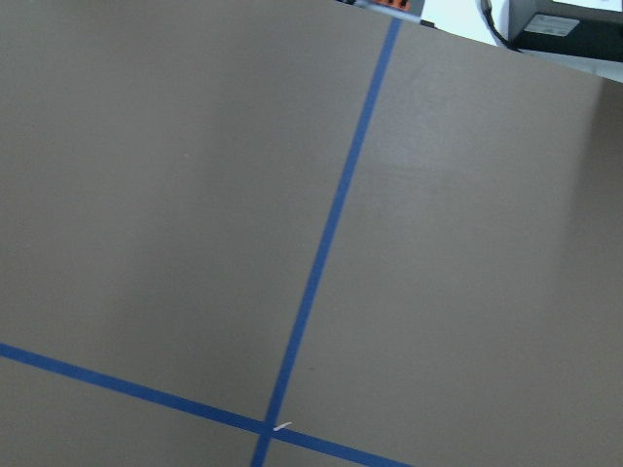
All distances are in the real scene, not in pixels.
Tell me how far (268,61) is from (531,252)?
30.3 centimetres

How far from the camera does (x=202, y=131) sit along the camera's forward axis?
16.36 inches

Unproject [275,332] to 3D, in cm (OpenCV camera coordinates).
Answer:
(-3.1, 8.6, 38.6)

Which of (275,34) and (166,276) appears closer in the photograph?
(166,276)

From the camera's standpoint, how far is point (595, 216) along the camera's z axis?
415mm

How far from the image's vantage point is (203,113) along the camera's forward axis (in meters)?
0.419

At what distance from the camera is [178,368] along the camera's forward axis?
377 millimetres

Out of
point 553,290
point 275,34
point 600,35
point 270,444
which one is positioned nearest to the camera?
point 270,444

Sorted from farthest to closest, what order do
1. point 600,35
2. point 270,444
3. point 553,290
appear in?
point 600,35, point 553,290, point 270,444

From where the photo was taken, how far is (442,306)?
395 millimetres

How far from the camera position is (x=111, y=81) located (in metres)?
0.421

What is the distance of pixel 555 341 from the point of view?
0.393m

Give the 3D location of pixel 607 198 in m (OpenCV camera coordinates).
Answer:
(0.275, -0.031, 0.419)

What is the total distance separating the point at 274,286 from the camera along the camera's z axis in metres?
0.393

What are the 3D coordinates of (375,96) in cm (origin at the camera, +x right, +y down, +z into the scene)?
(6.0, -12.9, 42.9)

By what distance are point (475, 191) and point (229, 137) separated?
232 millimetres

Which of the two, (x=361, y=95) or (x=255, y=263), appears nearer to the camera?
(x=255, y=263)

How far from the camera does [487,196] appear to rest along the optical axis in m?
0.415

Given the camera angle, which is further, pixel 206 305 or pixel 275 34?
pixel 275 34

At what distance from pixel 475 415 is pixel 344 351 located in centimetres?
12.3

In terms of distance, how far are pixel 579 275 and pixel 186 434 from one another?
36.8 cm

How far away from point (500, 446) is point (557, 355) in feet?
0.301

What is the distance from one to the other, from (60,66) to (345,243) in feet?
1.030
